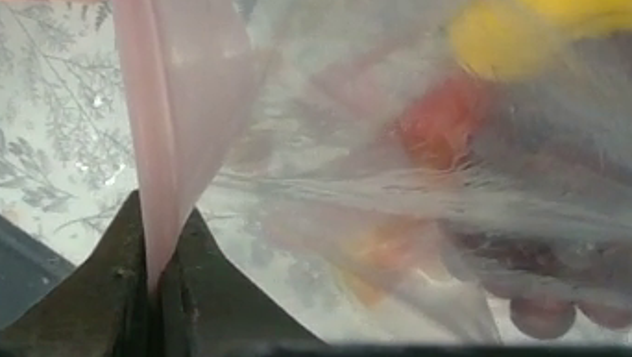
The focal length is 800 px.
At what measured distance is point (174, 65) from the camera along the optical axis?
117mm

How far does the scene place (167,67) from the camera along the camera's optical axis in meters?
0.116

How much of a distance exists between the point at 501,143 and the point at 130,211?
247mm

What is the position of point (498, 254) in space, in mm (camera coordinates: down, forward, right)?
(30, 354, 73)

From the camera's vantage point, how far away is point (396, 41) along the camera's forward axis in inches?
13.83

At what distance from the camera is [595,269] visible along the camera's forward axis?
36.2 centimetres

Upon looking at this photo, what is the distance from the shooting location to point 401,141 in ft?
1.146

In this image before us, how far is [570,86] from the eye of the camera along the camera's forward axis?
13.73 inches

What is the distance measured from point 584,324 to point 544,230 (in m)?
0.052

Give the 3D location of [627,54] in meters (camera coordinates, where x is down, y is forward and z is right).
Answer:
(-0.052, 0.352, 0.125)

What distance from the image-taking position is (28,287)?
0.477 meters

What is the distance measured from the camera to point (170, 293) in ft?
0.316

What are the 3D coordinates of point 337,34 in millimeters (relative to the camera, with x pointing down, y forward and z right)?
(-63, 351, 8)

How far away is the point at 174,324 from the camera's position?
8.9cm

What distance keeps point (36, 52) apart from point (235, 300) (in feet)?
1.397
